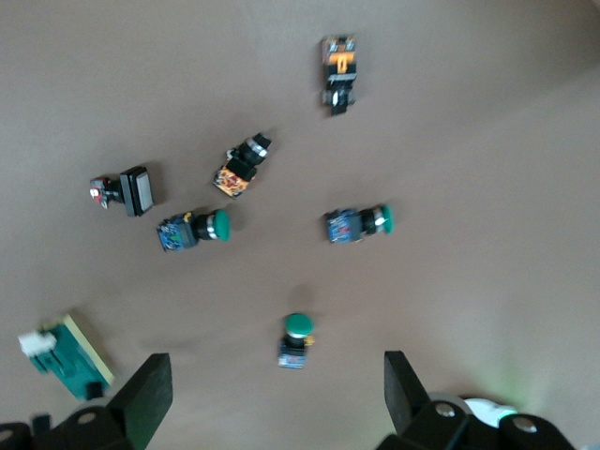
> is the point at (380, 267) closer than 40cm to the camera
No
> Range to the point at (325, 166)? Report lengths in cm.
43.4cm
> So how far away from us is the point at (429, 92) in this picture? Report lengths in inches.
16.1in
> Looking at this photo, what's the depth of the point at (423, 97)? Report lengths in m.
0.412m
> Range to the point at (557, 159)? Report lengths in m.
0.457m
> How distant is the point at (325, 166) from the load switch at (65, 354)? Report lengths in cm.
40.8cm
